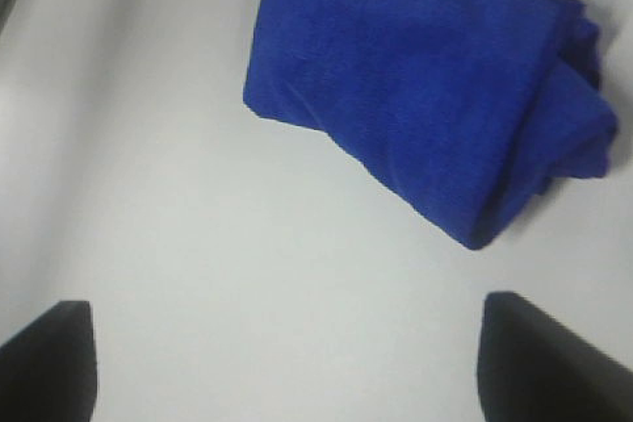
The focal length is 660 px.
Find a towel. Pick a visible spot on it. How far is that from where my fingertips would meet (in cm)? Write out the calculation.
Where the fingertips would meet: pixel (283, 344), depth ≈ 12.0 cm
Towel: pixel (428, 79), depth ≈ 29.1 cm
Ahead = object depth - fingertip depth = 29.1 - 12.0 = 17.1 cm
Right of the fingertips ≈ 6.4 cm
Down from the fingertips ≈ -7.3 cm
Distance = sqrt(ahead^2 + right^2 + down^2) = sqrt(17.1^2 + 6.4^2 + (-7.3)^2) = 19.7 cm
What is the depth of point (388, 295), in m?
0.342
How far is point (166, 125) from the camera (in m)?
0.416
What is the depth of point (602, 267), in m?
0.293
